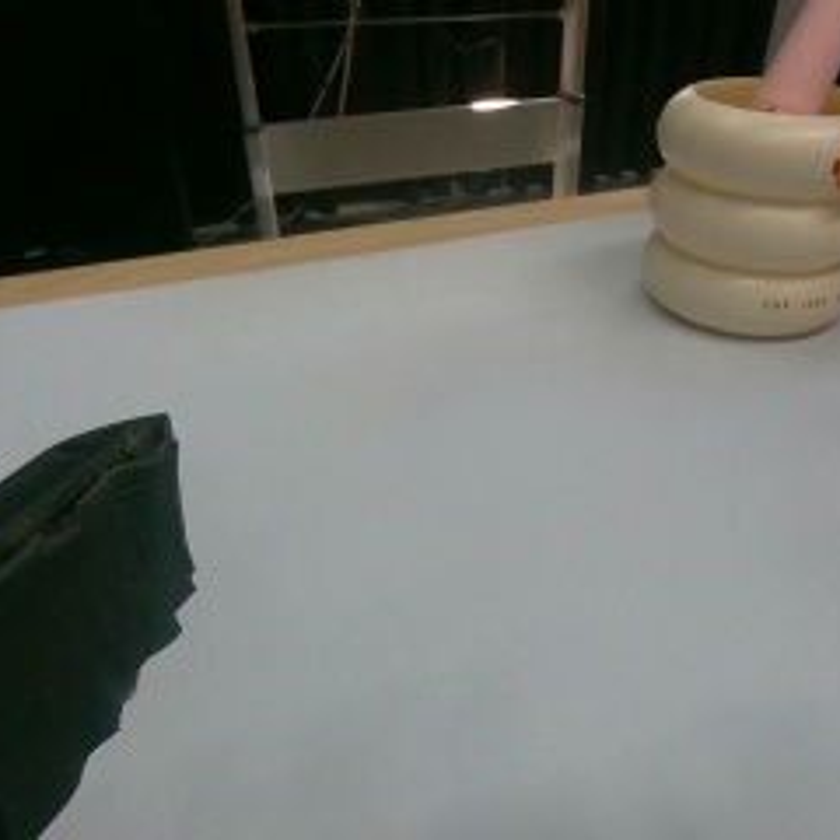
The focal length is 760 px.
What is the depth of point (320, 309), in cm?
37.7
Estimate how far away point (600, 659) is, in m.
0.205
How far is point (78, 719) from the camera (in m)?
0.068
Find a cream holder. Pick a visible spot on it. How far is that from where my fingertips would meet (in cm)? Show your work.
Where the fingertips would meet: at (551, 471), depth ≈ 11.4 cm
Cream holder: at (761, 187), depth ≈ 31.3 cm
Forward = object depth − fingertip depth = 31.3 − 11.4 = 19.9 cm
Right of the fingertips ≈ 10.4 cm
Down from the fingertips ≈ -10.4 cm
Straight-line distance = √(forward² + right² + down²) = √(19.9² + 10.4² + (-10.4)²) = 24.7 cm
